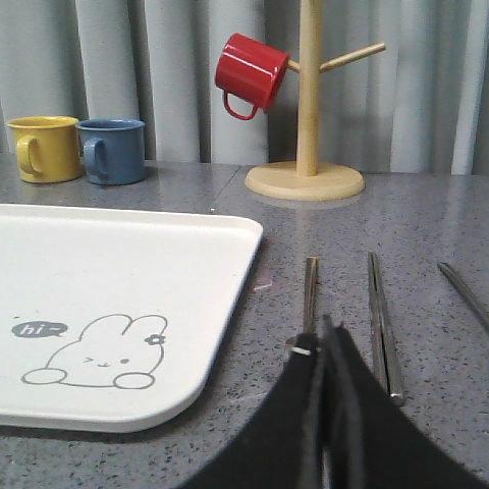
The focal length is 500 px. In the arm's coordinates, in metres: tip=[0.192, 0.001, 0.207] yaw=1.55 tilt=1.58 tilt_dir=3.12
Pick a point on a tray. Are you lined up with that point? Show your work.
Tray: pixel (115, 266)
Where the gripper would land if lowered vertically: below the image
Error right in the image ≈ -0.159 m
Error up in the image ≈ 0.255 m
Image right, in the arm's axes = (cos(yaw), sin(yaw)) = (cos(1.55), sin(1.55)) = (0.021, 1.000)
Image up, in the arm's axes = (-sin(yaw), cos(yaw)) = (-1.000, 0.021)
Move = error right × image right + error up × image up = -0.159 × (0.021, 1.000) + 0.255 × (-1.000, 0.021) = (-0.258, -0.154) m
Goal = tip + move = (0.192, 0.001) + (-0.258, -0.154) = (-0.066, -0.153) m
Distance to move = √((-0.258)² + (-0.154)²) = 0.300 m
Lined up (within 0.02 m)? 0.300 ≥ 0.02, so no
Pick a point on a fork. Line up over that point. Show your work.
Fork: pixel (310, 284)
Where the gripper would land if lowered vertically: below the image
Error right in the image ≈ -0.010 m
Error up in the image ≈ 0.237 m
Image right, in the arm's axes = (cos(yaw), sin(yaw)) = (cos(1.55), sin(1.55)) = (0.021, 1.000)
Image up, in the arm's axes = (-sin(yaw), cos(yaw)) = (-1.000, 0.021)
Move = error right × image right + error up × image up = -0.010 × (0.021, 1.000) + 0.237 × (-1.000, 0.021) = (-0.237, -0.005) m
Goal = tip + move = (0.192, 0.001) + (-0.237, -0.005) = (-0.045, -0.004) m
Distance to move = √((-0.237)² + (-0.005)²) = 0.237 m
Lined up to begin with (within 0.02 m)? 0.237 ≥ 0.02, so no
